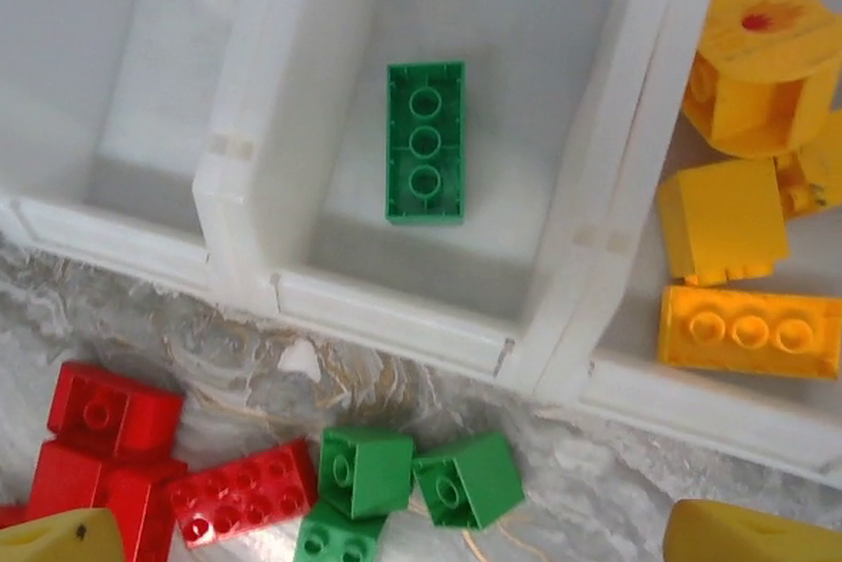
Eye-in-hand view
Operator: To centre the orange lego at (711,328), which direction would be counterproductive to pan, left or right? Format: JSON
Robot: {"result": "left"}
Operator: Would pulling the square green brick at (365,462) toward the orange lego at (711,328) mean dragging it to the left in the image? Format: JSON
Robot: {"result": "no"}
